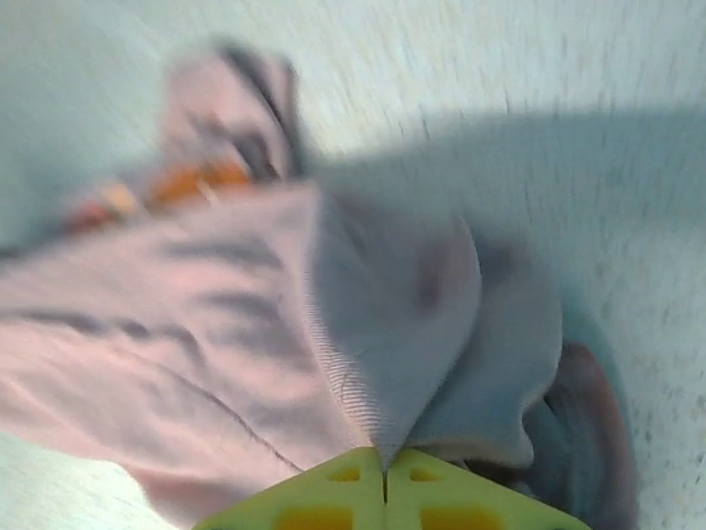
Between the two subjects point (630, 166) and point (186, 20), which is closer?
point (630, 166)

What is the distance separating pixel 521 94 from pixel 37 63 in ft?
1.63

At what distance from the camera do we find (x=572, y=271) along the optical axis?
23.1 centimetres

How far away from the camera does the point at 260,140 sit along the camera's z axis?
34.0cm

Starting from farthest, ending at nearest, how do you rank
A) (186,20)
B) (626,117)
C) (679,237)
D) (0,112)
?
(0,112), (186,20), (626,117), (679,237)

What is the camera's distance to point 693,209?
0.694 ft

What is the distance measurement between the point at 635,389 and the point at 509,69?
17.1 centimetres

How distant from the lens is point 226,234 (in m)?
0.28

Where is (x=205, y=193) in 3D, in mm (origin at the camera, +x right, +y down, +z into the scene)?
(-96, -46, 344)

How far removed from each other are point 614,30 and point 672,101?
48 mm

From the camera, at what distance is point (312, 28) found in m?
0.35

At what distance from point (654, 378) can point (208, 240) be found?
226 mm

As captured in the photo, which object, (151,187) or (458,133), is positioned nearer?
(458,133)

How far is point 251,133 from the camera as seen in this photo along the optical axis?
34.6 cm

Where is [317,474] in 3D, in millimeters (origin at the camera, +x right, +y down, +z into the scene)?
(-5, 32, 79)

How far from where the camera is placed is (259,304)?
25.9 centimetres

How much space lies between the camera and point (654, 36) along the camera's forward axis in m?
0.23

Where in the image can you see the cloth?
(379, 320)
